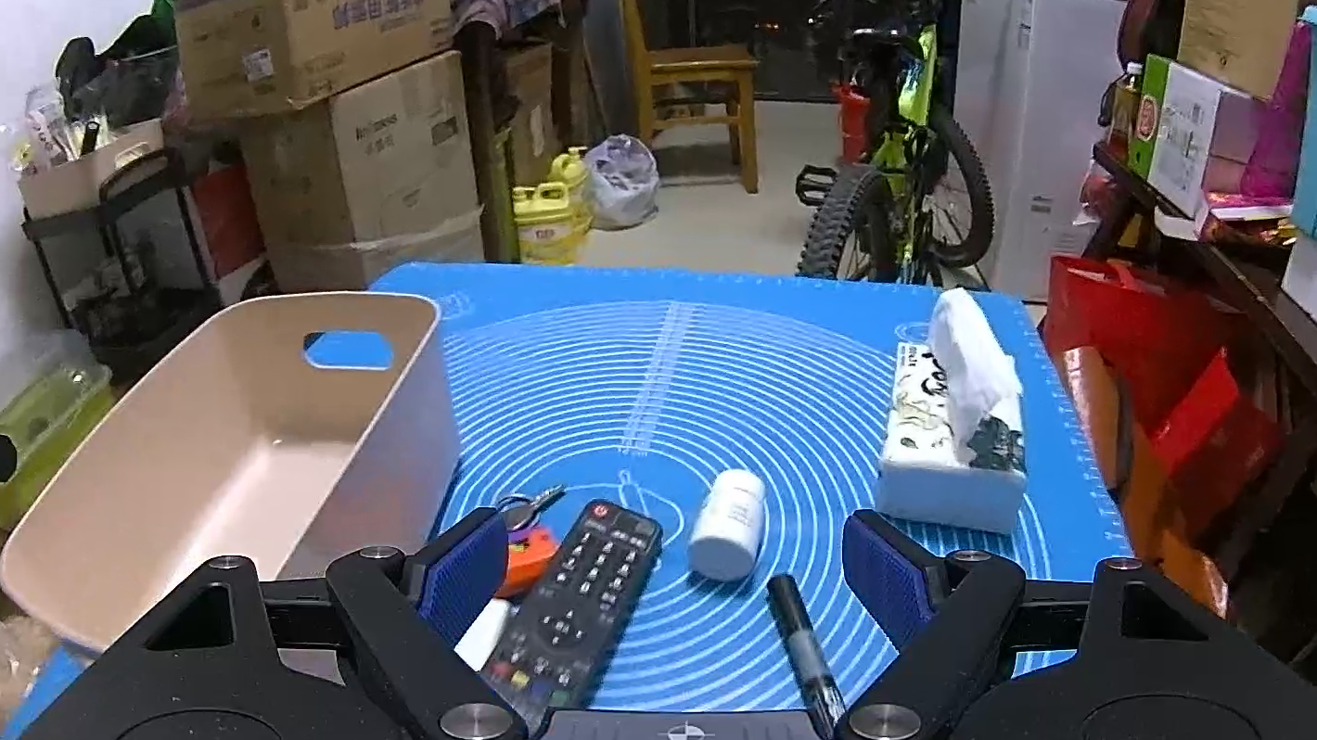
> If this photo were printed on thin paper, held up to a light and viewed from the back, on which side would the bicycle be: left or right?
left
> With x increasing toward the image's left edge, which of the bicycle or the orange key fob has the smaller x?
the bicycle
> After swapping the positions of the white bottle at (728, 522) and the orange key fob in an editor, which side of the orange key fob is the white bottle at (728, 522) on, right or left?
left
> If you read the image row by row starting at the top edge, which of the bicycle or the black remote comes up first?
the bicycle
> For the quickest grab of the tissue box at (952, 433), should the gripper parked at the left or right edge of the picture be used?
right
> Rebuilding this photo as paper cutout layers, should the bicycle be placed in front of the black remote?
no
